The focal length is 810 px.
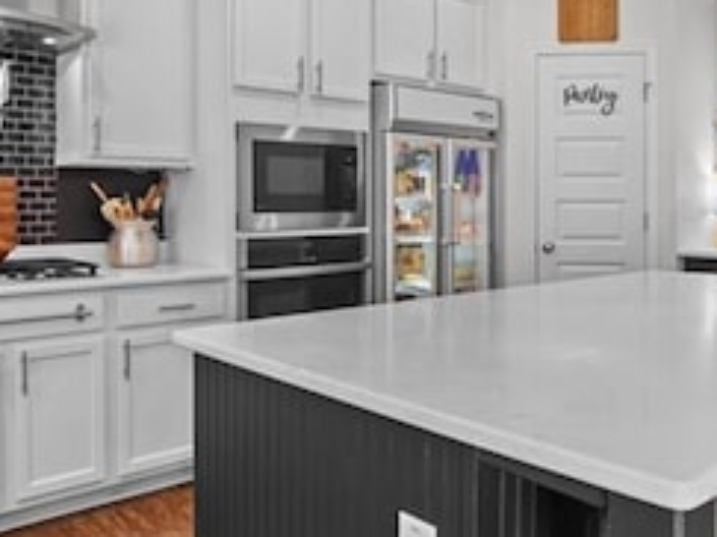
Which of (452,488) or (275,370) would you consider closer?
(452,488)

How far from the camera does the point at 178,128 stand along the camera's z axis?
3556 mm

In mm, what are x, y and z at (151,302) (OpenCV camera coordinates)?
(-816, 122, 3185)

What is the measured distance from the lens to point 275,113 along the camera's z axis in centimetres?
362

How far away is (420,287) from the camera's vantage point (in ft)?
14.0

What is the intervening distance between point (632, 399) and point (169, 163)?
2.70 m

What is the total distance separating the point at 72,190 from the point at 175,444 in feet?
3.95

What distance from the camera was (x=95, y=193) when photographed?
3.60 m

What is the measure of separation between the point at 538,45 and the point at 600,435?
12.5ft

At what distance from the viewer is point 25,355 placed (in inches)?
112

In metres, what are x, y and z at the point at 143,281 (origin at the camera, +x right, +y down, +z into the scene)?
(-0.83, 0.04, 3.10)

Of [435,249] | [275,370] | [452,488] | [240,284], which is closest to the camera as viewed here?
[452,488]

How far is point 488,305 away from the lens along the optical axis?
225 centimetres

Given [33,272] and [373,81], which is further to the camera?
[373,81]

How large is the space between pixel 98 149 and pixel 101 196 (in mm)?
350

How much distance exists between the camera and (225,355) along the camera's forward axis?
157 cm

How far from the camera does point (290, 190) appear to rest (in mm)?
3665

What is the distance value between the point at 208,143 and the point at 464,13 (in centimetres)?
182

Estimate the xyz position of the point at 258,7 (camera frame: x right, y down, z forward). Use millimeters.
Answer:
(-450, -1174, 3503)

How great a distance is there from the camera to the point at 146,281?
311 centimetres

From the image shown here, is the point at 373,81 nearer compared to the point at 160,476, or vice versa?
the point at 160,476

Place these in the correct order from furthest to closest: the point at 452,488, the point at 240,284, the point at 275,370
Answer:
the point at 240,284 > the point at 275,370 > the point at 452,488

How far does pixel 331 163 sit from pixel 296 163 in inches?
8.9
